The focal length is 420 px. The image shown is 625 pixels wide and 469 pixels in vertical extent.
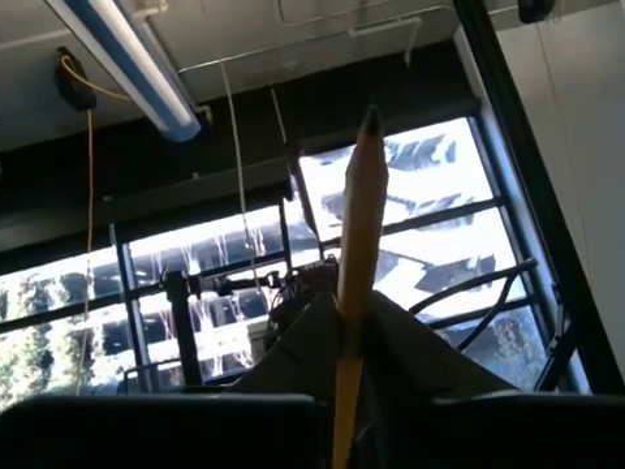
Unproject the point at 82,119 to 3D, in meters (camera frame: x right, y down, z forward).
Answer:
(-1.734, -0.870, 3.151)

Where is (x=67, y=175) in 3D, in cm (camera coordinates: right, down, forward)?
(-192.5, -46.5, 327.2)

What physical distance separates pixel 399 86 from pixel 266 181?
134.2cm

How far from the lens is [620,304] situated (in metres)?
3.03

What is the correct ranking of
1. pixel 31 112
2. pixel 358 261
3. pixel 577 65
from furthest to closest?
pixel 577 65 > pixel 31 112 > pixel 358 261

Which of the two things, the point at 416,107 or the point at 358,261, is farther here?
the point at 416,107

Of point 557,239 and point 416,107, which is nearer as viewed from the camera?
point 557,239

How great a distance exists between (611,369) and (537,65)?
3.42 meters

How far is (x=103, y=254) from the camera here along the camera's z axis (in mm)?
3385

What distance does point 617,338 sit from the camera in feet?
9.86

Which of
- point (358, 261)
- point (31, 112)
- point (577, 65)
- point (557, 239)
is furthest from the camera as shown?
point (577, 65)

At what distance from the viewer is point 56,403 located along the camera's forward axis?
36 millimetres

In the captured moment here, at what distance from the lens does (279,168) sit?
3307mm

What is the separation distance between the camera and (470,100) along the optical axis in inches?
134.16

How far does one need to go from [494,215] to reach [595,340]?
3023mm

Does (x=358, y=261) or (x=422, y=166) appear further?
(x=422, y=166)

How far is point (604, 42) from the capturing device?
3.33m

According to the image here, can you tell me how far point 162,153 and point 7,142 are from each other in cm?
112.4

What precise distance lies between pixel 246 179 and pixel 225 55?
2.945 ft

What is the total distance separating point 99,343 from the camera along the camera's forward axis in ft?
10.66

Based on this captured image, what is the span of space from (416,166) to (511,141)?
2.90m

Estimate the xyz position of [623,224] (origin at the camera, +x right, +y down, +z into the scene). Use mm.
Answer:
(2293, -72, 3101)

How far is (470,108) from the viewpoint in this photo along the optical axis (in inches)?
134.19
